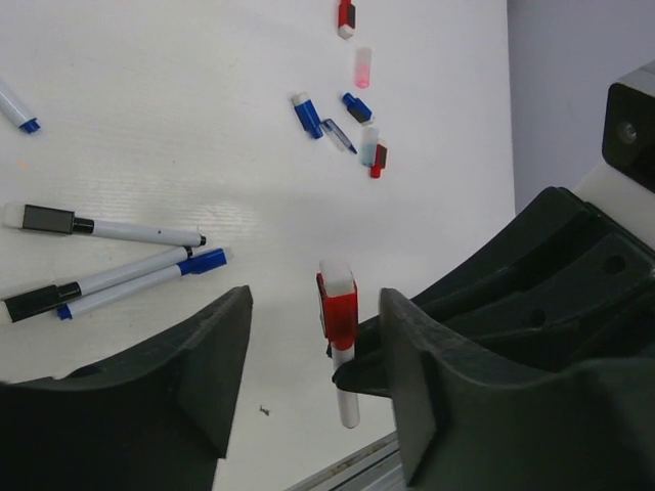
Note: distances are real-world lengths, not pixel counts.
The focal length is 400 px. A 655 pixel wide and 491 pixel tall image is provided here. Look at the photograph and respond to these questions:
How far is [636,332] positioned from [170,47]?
1.000 ft

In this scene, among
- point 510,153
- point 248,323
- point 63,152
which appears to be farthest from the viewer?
point 510,153

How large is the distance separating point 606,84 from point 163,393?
811mm

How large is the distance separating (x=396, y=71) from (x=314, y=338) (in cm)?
31.1

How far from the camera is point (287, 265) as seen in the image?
13.19 inches

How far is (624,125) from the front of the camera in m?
0.153

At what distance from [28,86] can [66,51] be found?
0.100 feet

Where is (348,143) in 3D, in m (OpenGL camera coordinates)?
(0.017, 0.103, -0.385)

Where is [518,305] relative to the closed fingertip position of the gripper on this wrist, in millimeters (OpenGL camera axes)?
(79, -5, -5)

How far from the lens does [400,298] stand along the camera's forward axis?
129 millimetres

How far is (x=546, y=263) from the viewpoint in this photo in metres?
0.164

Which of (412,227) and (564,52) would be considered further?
(564,52)

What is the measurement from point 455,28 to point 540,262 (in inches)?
20.29

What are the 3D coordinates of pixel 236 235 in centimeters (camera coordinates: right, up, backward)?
(-7.0, 1.2, -30.2)

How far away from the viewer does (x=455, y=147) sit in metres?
0.547

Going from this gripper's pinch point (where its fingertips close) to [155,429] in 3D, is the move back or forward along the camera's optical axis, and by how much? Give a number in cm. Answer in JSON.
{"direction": "back", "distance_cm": 7.9}

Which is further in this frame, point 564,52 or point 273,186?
point 564,52

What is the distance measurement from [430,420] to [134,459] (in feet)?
0.177

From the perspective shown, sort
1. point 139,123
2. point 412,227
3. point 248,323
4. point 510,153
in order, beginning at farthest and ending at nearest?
point 510,153 → point 412,227 → point 139,123 → point 248,323

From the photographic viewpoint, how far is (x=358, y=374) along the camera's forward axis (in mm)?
158

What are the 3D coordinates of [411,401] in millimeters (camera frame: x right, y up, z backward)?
(20, -37, -97)

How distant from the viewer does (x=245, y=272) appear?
1.005ft

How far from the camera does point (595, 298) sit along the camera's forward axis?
142 mm

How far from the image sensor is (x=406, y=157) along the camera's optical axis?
46.4 cm

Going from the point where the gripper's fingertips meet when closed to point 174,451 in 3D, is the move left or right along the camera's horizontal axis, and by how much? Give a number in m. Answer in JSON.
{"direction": "left", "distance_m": 0.025}

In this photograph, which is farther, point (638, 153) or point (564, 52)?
point (564, 52)

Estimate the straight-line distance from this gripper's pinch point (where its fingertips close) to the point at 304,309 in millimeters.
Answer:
202
